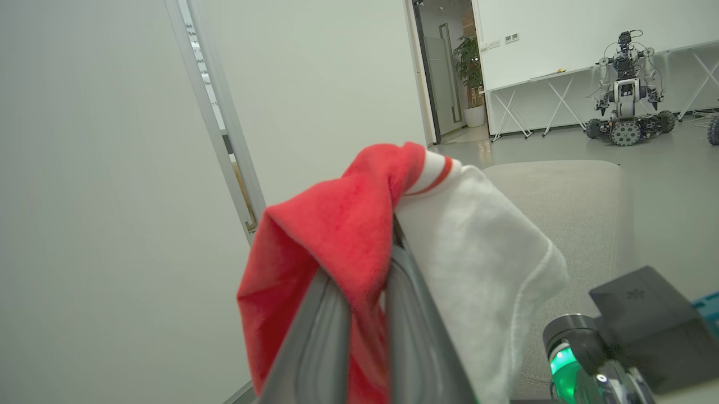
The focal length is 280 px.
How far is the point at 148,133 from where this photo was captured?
0.59 m

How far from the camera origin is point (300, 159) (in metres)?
0.88

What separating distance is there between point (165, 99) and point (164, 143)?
10.2cm

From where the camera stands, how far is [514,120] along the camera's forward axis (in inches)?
144.28

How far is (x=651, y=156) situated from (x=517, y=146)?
130.2cm

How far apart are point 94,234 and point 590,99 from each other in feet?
13.66

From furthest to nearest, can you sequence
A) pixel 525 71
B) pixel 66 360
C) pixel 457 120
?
pixel 457 120 > pixel 525 71 > pixel 66 360

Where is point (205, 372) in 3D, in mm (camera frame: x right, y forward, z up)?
(-387, 672, -448)

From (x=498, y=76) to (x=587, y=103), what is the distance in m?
1.06

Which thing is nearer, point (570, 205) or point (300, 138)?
point (570, 205)

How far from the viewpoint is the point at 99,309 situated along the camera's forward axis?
530mm

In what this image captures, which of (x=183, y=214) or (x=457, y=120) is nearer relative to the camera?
(x=183, y=214)

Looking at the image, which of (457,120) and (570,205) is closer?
(570,205)

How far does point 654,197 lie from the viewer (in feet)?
4.71

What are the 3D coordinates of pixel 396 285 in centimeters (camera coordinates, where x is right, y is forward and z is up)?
(0.9, 7.1, -2.3)

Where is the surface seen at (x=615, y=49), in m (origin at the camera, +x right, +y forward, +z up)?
(2.621, 2.685, 1.486)

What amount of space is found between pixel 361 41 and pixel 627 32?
2887 mm

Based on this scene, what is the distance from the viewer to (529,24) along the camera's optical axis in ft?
10.25

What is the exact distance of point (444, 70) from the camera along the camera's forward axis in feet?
15.16

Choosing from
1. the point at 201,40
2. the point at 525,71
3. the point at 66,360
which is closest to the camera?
the point at 66,360

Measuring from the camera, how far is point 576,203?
714mm

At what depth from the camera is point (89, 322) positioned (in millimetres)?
516

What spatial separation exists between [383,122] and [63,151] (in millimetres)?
994
